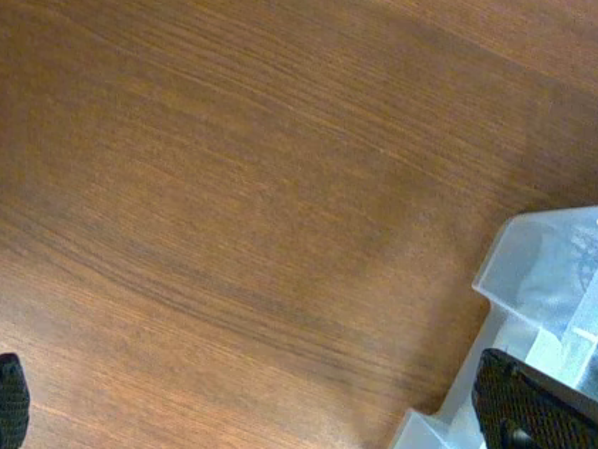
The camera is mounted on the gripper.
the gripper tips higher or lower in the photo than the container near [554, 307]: Lower.
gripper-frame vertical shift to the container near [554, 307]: Down by 0.09 metres.
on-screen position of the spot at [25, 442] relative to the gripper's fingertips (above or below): Below.
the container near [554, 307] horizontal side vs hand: Right.
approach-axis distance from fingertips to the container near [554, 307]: 0.14 metres.
